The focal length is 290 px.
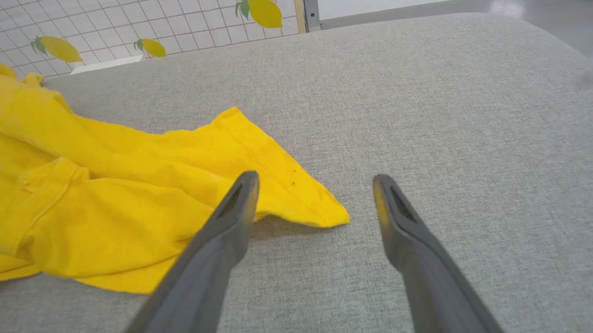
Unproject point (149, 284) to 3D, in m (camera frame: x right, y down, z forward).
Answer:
(-0.079, 0.064, 0.160)

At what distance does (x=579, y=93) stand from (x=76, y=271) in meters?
0.387

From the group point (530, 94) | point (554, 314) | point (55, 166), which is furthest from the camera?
point (530, 94)

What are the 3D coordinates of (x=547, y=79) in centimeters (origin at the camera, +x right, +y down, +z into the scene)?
(22.4, -7.8, 24.2)

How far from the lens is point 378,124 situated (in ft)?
0.702

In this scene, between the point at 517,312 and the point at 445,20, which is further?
the point at 445,20

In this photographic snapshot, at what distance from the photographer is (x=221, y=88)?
0.897 ft

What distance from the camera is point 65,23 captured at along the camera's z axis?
2.456ft

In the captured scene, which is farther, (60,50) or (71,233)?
(60,50)

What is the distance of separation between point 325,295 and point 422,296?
8.5 cm

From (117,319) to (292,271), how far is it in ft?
0.306

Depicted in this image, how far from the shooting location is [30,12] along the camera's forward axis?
721mm

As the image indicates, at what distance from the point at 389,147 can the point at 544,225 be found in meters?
0.098

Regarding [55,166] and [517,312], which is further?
[55,166]

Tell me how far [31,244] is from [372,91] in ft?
0.826

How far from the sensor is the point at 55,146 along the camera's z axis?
0.651 ft

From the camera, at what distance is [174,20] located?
30.14 inches

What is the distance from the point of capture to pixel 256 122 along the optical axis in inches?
9.04

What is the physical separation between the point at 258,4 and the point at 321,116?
2.164 ft

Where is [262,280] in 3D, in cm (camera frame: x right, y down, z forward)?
(-1.7, 5.9, 15.2)

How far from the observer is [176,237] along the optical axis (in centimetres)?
16.6

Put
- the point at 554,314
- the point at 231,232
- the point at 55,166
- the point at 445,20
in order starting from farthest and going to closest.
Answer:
the point at 445,20 > the point at 55,166 > the point at 554,314 > the point at 231,232

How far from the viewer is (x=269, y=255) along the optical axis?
0.159 metres
